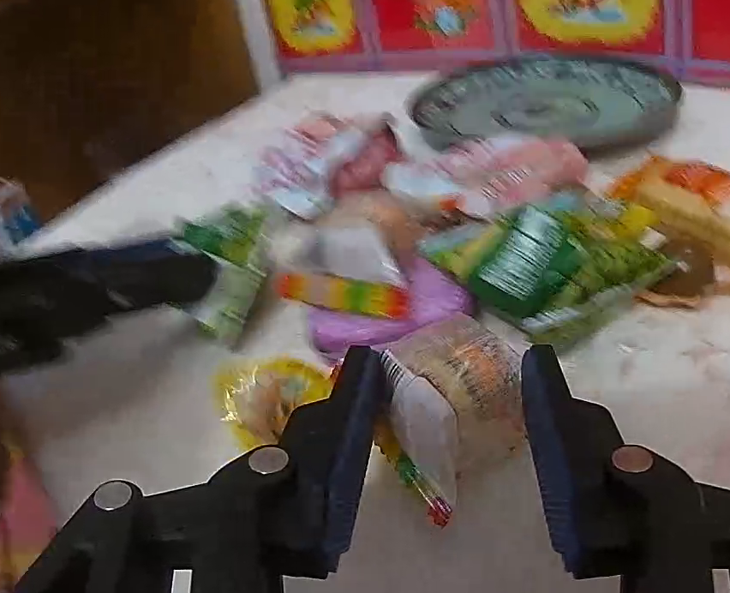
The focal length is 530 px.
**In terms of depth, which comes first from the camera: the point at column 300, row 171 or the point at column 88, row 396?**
The point at column 88, row 396.

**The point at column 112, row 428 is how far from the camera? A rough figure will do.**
Roughly 0.18 metres.

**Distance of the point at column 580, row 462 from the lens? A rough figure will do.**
Roughly 0.08 metres.

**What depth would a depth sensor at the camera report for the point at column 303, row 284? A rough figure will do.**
Roughly 0.18 metres.

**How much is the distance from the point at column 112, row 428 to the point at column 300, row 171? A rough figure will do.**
Roughly 0.15 metres.

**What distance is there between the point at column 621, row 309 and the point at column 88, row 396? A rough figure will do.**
Roughly 0.21 metres.

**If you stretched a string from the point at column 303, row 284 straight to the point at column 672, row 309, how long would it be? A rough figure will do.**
Roughly 0.13 metres.

